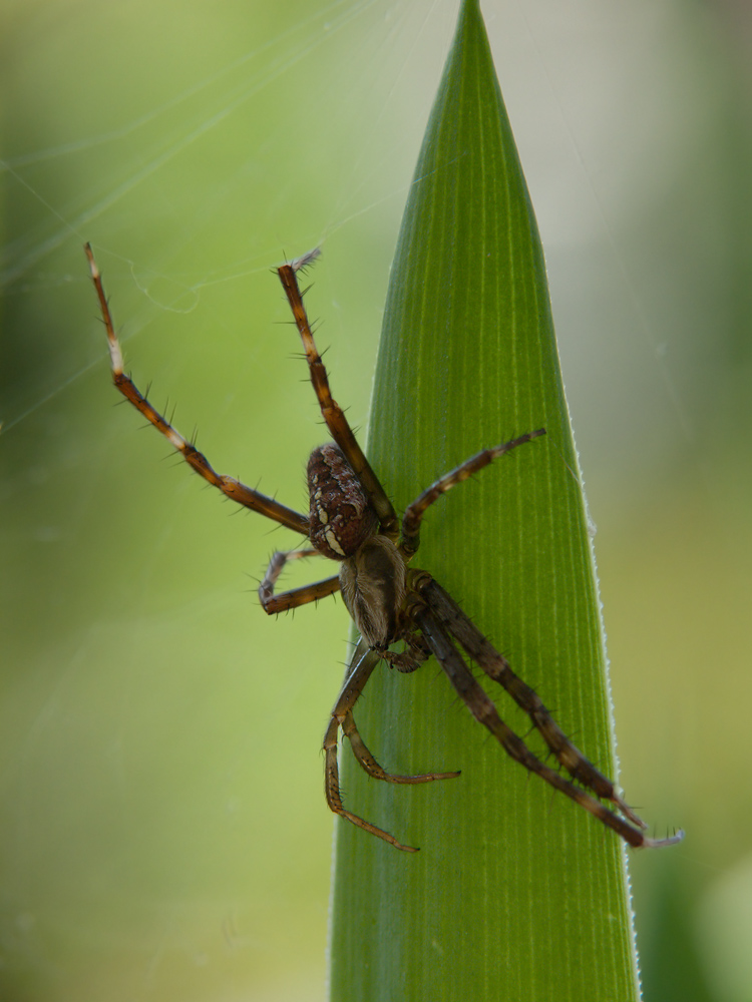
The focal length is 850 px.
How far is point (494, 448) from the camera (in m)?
0.027
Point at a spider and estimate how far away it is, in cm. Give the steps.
Pixel: (386, 589)
Edge pixels: (90, 248), (632, 845)
Size in the image = sqrt((632 - 90)^2 + (845 - 248)^2) = 806 px
Real size ≈ 3.4 cm
Distance = focal length * real size / size in the image = 850 * 3.4 / 806 = 3.6 cm
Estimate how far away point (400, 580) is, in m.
0.037
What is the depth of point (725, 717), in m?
0.054
